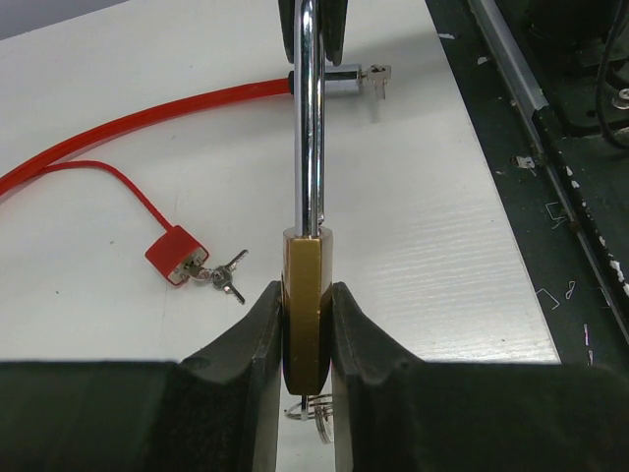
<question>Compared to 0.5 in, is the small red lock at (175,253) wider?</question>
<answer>yes</answer>
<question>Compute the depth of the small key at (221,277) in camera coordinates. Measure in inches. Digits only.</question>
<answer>10.5</answer>
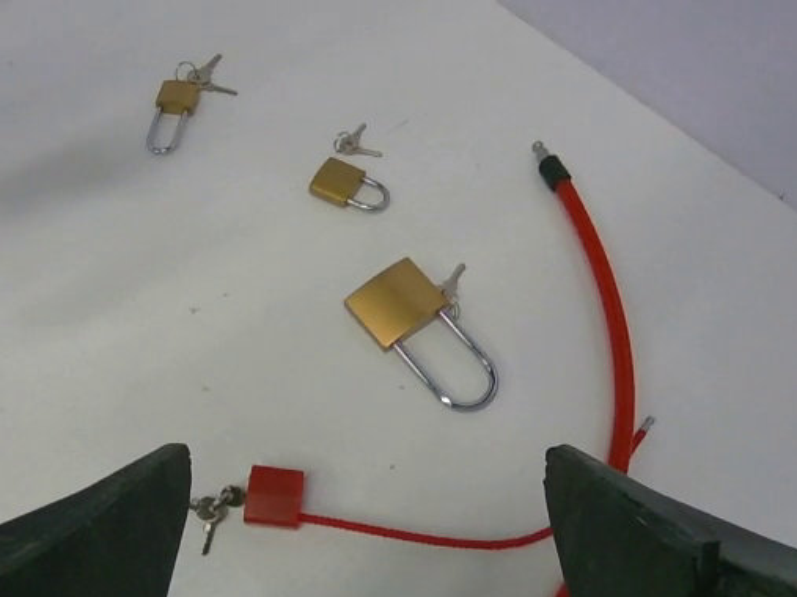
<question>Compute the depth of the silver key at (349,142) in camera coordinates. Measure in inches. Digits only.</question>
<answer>19.7</answer>
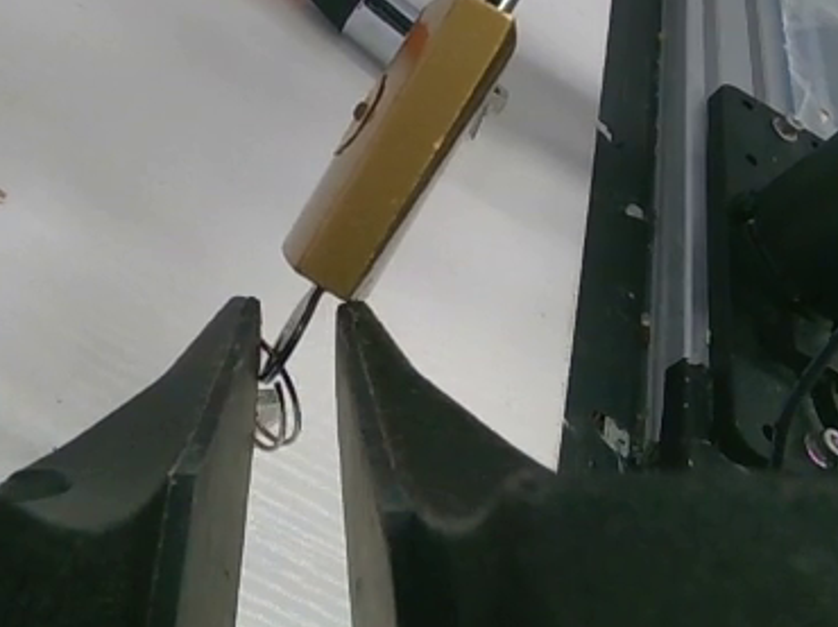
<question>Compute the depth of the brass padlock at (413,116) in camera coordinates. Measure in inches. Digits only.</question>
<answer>4.7</answer>
